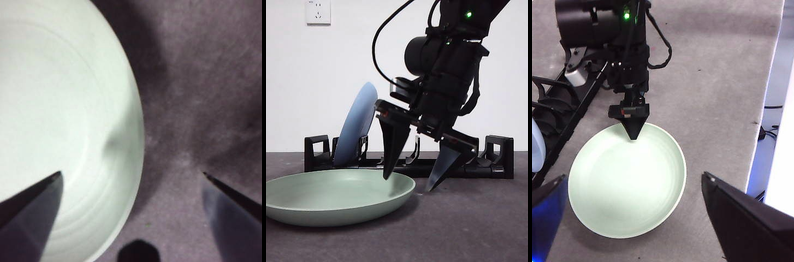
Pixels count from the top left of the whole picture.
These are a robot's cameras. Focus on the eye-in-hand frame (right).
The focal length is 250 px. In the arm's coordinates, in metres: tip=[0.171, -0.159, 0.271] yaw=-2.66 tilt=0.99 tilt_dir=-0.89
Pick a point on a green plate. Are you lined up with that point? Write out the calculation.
Green plate: pixel (626, 186)
Spot straight below the gripper: (690, 255)
Error right in the image: about -0.092 m
Error up in the image: about 0.108 m
Image right, in the arm's axes = (cos(yaw), sin(yaw)) = (cos(-2.66), sin(-2.66)) = (-0.886, -0.463)
Image up, in the arm's axes = (-sin(yaw), cos(yaw)) = (0.463, -0.886)
Move = error right * image right + error up * image up = -0.092 * (-0.886, -0.463) + 0.108 * (0.463, -0.886) = (0.132, -0.053) m
Target = tip + move = (0.171, -0.159) + (0.132, -0.053) = (0.303, -0.212) m
Length of the move = sqrt(0.132^2 + (-0.053)^2) = 0.142 m
Lined up (within 0.02 m)? 0.142 >= 0.02, so no
